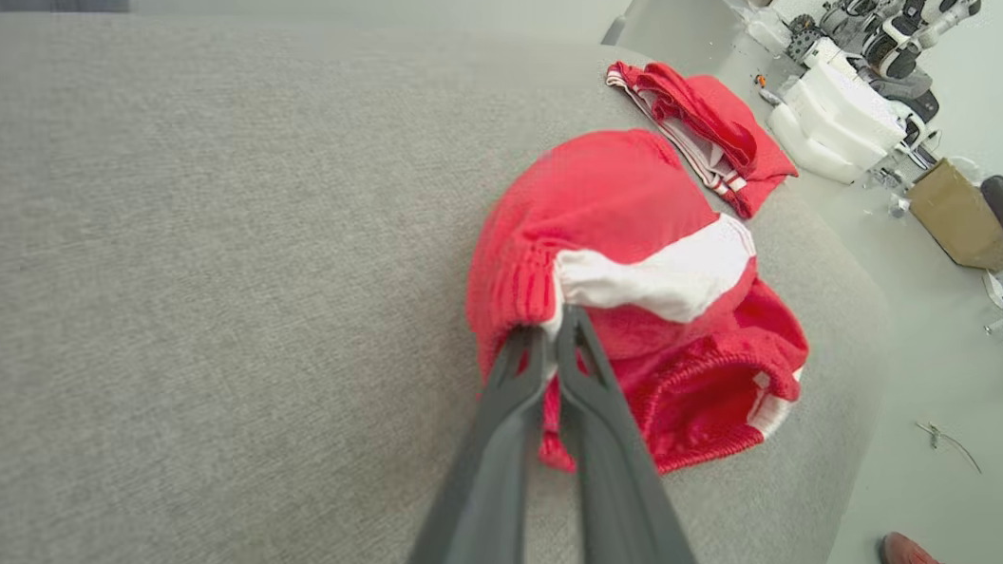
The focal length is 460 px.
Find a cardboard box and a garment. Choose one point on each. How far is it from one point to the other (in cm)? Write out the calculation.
Cardboard box: pixel (952, 211), depth ≈ 185.4 cm
Garment: pixel (703, 118), depth ≈ 42.3 cm
Gap across the image ≈ 157.7 cm
Depth gap = 185.4 - 42.3 = 143.1 cm
Straight-line distance = √(gap across the image² + depth gap²) = √(157.7² + 143.1²) = 212.9 cm
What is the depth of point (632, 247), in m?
0.140
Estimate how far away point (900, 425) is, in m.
1.010
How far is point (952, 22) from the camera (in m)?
1.736
